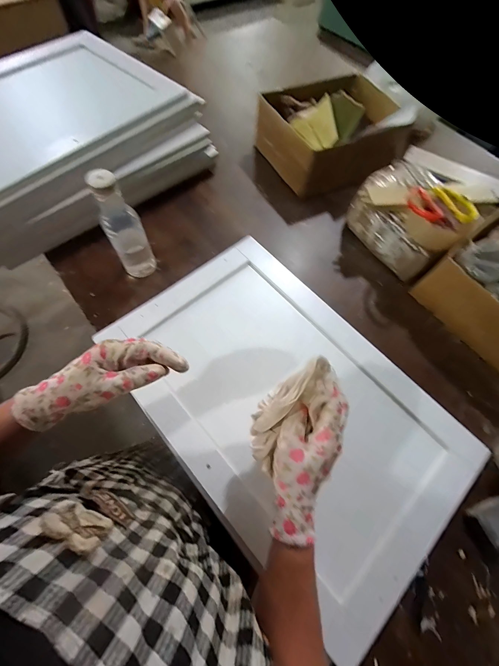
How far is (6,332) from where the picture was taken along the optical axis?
1.287 metres

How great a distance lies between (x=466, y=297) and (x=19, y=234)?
0.858m

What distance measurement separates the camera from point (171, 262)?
1.975 ft

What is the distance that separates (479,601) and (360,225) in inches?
26.24

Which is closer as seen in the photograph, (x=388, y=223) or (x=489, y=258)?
(x=489, y=258)

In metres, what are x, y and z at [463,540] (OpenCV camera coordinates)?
(0.327, 0.318, 0.420)

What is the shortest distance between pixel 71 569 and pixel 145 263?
49.3 centimetres

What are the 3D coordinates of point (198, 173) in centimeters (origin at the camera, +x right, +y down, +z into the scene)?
(-13.0, -40.8, 70.4)

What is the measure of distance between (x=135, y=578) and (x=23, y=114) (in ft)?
3.125

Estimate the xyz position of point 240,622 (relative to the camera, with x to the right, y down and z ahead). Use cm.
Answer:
(-0.7, 23.4, 22.2)

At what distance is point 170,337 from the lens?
477mm

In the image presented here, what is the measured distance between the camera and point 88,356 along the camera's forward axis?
0.276 m

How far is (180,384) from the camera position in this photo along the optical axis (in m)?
0.453

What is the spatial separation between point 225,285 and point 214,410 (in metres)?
0.230

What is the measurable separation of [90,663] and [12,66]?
3.166 feet

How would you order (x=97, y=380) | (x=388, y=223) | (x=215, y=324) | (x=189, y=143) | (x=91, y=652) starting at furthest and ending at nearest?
(x=189, y=143)
(x=388, y=223)
(x=215, y=324)
(x=97, y=380)
(x=91, y=652)

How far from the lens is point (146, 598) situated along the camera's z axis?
7.54 inches

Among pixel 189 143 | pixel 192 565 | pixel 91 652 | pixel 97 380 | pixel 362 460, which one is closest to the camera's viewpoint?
pixel 91 652

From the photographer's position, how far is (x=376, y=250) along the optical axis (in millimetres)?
617

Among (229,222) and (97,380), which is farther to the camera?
(229,222)

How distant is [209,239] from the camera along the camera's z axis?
0.626 metres

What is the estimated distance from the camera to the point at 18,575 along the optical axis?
0.165 metres

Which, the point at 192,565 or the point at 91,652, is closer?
the point at 91,652
